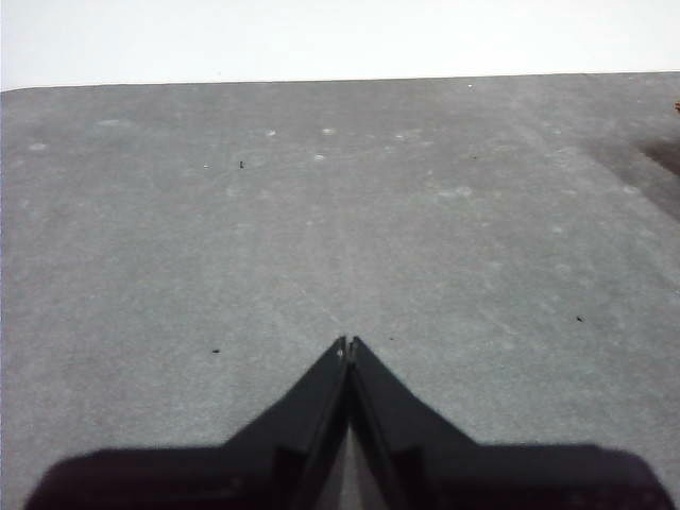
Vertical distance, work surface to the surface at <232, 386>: 0.00 metres.
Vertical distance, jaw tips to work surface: 0.10 metres.
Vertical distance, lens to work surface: 0.20 metres.
